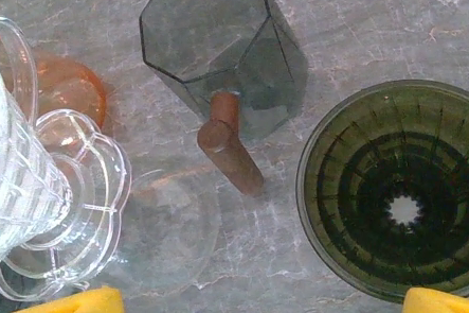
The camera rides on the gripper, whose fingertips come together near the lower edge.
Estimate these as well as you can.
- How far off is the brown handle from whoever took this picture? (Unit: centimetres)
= 22.3
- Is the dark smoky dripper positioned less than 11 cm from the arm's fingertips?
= no
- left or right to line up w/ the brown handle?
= left
